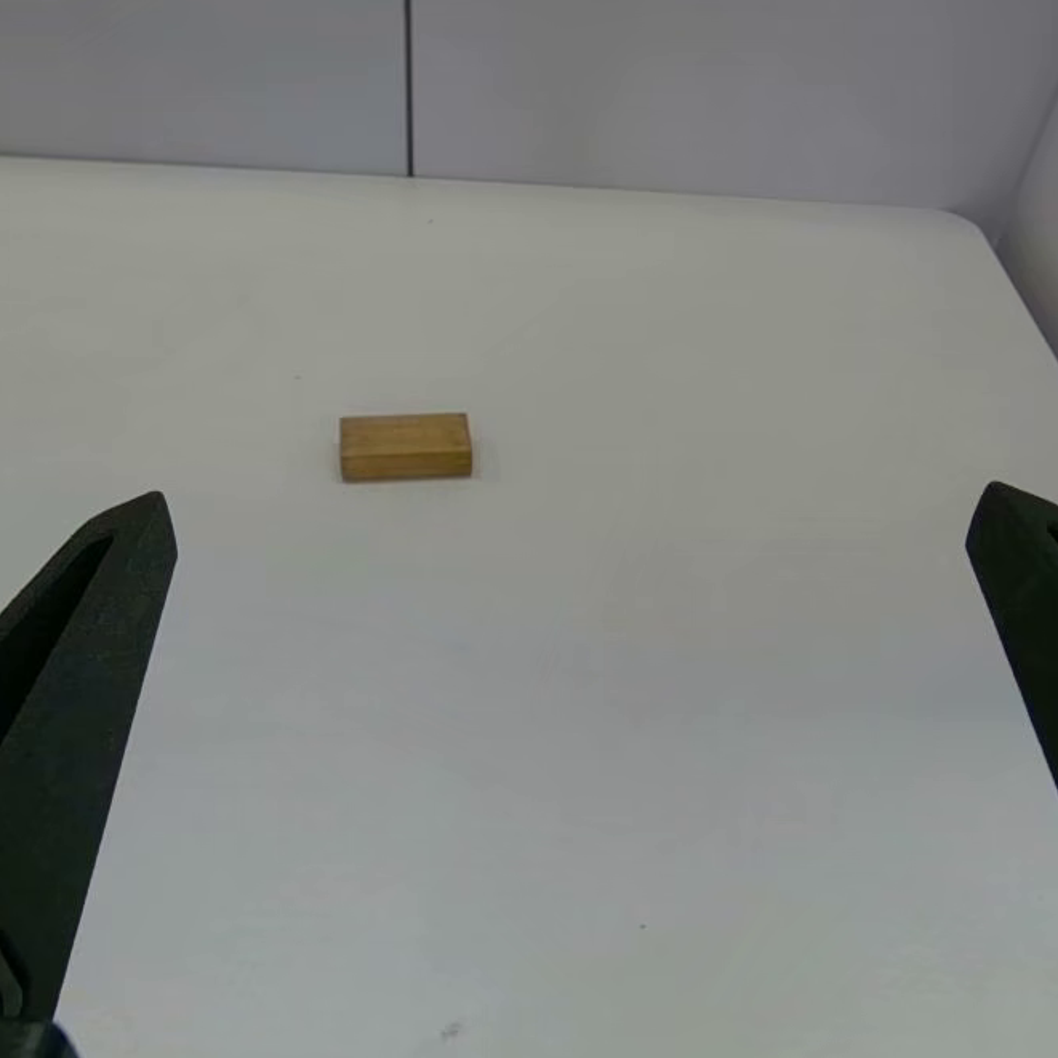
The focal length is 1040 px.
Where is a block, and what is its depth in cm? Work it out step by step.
Location: (396, 444)
Endpoints: (339, 449), (469, 444)
Apparent size = sqrt((469 - 339)^2 + (449 - 444)^2) = 130 px
Real size ≈ 5.6 cm
Depth = focal length * real size / apparent size = 1040 * 5.6 / 130 = 44.8 cm
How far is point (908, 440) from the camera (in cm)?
48.0
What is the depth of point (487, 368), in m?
0.516
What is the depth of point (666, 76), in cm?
61.0
